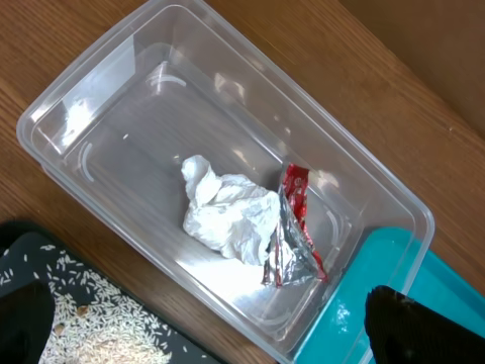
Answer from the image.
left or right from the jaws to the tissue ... right
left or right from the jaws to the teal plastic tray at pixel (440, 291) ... right
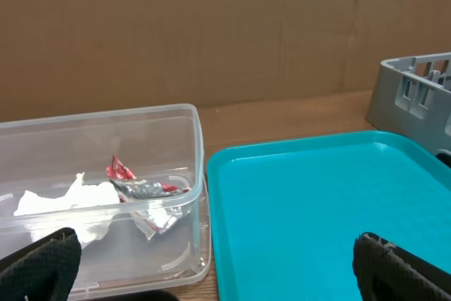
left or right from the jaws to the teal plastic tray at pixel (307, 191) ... right
